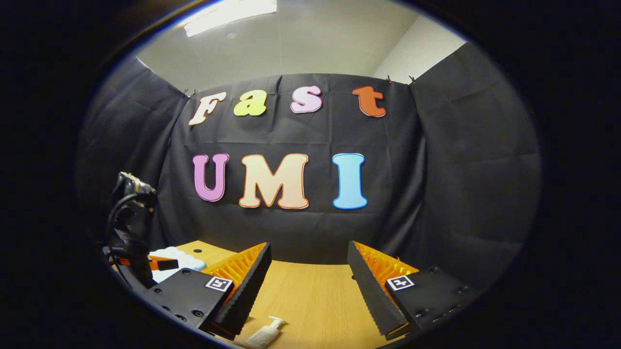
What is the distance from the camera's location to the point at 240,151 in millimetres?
850

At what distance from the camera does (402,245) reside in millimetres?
732

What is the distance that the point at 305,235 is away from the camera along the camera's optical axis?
771 mm

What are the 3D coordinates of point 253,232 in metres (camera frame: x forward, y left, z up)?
(0.791, 0.325, -0.349)

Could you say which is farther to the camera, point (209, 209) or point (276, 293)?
point (209, 209)

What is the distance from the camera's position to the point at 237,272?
84mm

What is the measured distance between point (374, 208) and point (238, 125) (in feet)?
3.267

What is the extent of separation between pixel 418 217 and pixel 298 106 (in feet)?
3.536

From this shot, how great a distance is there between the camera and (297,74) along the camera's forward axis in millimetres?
959

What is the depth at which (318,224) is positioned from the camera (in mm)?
771

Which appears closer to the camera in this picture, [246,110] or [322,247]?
[322,247]

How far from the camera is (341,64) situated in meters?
1.942

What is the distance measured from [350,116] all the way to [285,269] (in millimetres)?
1057

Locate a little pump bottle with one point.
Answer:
(264,333)

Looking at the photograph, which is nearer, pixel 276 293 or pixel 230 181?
pixel 276 293

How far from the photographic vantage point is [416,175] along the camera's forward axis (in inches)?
29.10

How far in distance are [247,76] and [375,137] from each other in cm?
277.8

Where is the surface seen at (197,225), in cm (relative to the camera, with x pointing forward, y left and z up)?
(83.0, 79.9, -37.1)
